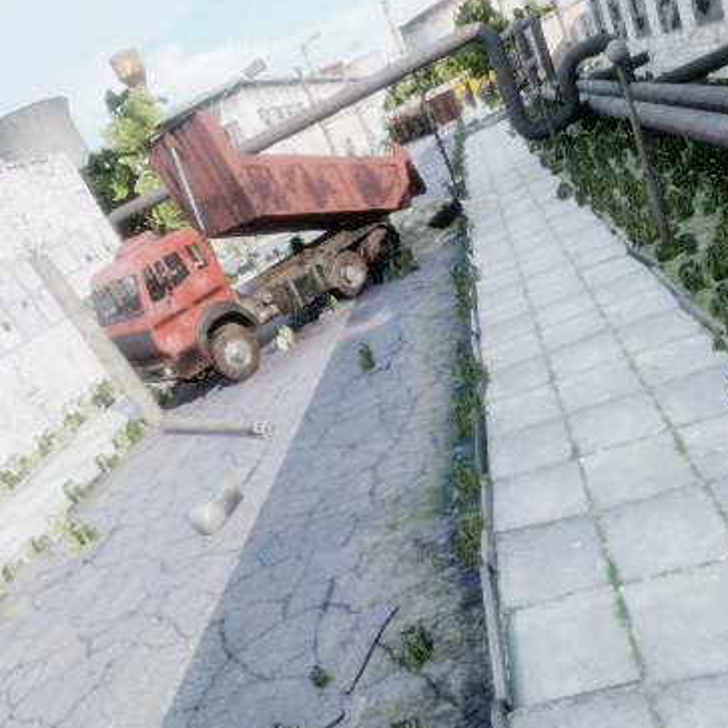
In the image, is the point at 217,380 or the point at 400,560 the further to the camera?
the point at 217,380

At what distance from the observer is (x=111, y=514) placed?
11.7 m

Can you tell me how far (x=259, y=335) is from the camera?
19.6m

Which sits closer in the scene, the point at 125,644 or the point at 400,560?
the point at 400,560

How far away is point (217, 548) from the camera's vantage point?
344 inches

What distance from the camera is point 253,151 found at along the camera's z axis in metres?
25.8

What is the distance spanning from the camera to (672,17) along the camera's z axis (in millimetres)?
28721

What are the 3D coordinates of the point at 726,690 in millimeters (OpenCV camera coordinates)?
(2355, 2124, 4015)

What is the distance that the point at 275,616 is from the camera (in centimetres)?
680

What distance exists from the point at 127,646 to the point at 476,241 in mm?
13839

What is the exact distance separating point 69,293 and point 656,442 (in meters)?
12.5

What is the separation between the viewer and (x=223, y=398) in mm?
15271

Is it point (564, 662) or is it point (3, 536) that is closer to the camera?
point (564, 662)

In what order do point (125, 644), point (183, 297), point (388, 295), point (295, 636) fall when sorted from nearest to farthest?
point (295, 636), point (125, 644), point (183, 297), point (388, 295)

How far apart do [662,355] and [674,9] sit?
2719 cm

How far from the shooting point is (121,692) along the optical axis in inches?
267

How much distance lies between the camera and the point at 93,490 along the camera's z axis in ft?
44.0

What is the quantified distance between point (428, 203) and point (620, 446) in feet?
52.7

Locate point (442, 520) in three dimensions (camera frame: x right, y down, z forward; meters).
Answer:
(0.87, 1.75, 7.05)

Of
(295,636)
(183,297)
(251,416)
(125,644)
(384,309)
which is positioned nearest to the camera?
(295,636)

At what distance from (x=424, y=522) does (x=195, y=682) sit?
9.59 feet

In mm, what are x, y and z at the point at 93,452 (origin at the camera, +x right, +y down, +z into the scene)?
(-6702, 2211, 15833)

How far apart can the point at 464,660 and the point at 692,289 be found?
6.63 m
